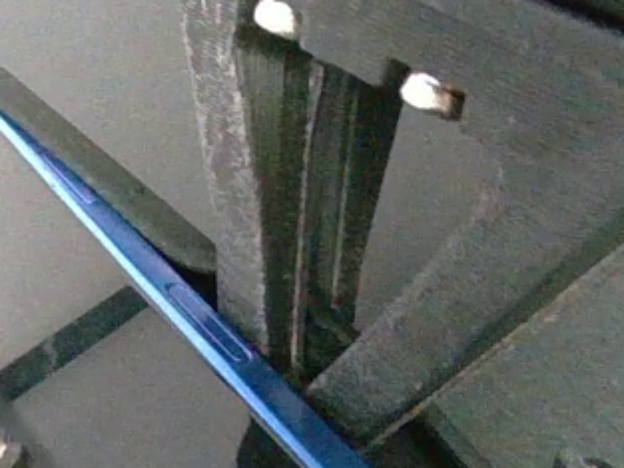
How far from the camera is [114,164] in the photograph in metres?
0.132

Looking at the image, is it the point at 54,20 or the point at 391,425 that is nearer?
the point at 391,425

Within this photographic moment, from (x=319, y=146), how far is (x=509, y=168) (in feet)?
0.119

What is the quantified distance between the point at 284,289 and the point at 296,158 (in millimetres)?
17

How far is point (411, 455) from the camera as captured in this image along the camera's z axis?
0.311ft

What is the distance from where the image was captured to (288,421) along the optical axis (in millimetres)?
94

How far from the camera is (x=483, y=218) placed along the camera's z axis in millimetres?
74

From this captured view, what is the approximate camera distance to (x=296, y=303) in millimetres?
104

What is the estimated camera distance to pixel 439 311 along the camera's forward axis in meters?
0.081

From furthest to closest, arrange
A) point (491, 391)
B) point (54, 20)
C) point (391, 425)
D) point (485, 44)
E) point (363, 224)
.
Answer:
1. point (54, 20)
2. point (491, 391)
3. point (363, 224)
4. point (391, 425)
5. point (485, 44)

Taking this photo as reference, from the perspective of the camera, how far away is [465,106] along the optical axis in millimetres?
70

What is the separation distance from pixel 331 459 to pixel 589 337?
0.293 feet

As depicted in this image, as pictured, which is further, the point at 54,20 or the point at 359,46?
the point at 54,20

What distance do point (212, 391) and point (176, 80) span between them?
0.502 ft

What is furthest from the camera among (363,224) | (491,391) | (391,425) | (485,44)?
(491,391)

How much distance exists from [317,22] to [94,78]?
0.185 metres

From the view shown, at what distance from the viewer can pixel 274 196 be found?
97 millimetres

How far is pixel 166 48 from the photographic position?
24.7 centimetres

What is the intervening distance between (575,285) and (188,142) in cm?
16.3

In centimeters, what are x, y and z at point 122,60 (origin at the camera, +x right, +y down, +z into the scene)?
(-6.1, -5.6, 24.9)

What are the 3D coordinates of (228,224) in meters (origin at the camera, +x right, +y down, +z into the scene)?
(-0.011, -0.001, 0.100)

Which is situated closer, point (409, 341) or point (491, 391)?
point (409, 341)

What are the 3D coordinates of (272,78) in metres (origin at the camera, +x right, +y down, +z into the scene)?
(-0.005, -0.018, 0.092)
